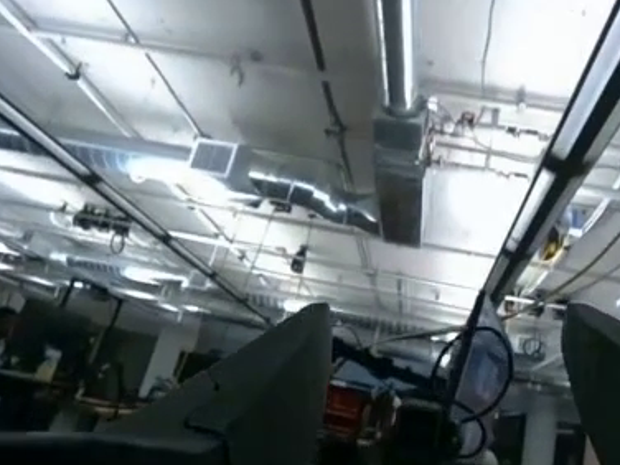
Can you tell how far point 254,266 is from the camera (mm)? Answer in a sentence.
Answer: Looking through the camera, point 254,266 is about 5635 millimeters away.
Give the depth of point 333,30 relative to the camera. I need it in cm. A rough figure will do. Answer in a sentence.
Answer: In camera coordinates, point 333,30 has a depth of 269 centimeters.
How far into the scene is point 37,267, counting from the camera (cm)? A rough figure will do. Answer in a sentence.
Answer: From the viewpoint of this photo, point 37,267 is 587 centimeters away.
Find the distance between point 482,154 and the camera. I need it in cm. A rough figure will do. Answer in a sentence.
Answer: Along the camera's viewing axis, point 482,154 is 327 centimeters out.
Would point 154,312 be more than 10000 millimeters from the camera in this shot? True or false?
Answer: false
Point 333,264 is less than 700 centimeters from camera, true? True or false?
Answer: true
